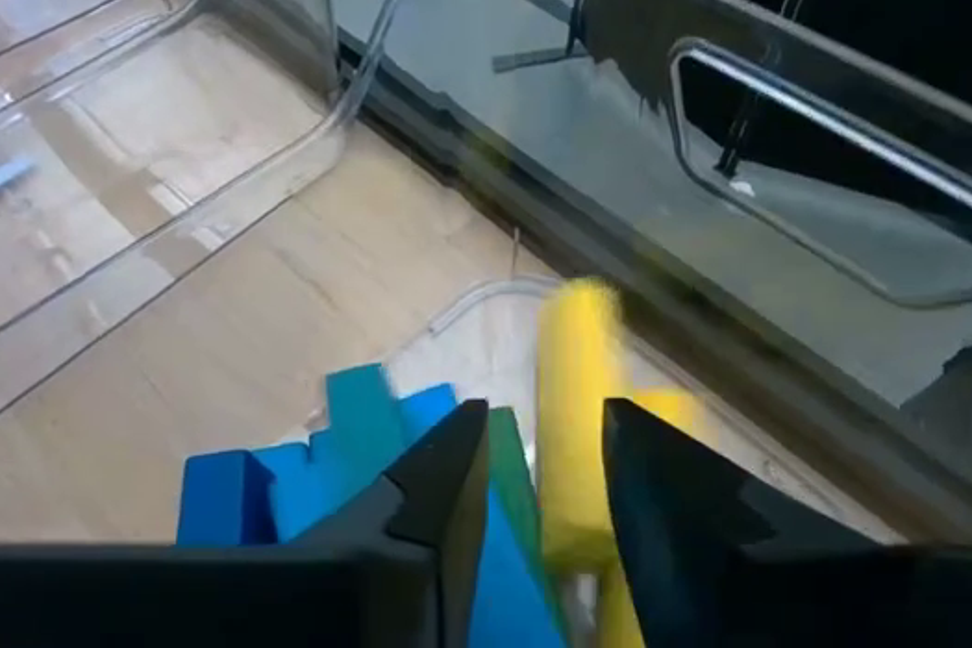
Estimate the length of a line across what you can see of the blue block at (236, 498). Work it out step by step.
Physical size ≈ 1.8 cm
Edges: (182, 498), (269, 498)
Apparent size = 269 - 182 = 87 px
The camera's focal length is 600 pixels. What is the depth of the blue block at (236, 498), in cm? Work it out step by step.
Depth = focal length · physical size / apparent size = 600 · 1.8 / 87 = 12.4 cm
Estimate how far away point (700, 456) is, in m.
0.080
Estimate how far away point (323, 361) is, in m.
0.194
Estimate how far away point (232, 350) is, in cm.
19.7
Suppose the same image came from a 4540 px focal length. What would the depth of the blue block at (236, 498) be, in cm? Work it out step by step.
Depth = focal length · physical size / apparent size = 4540 · 1.8 / 87 = 93.9 cm
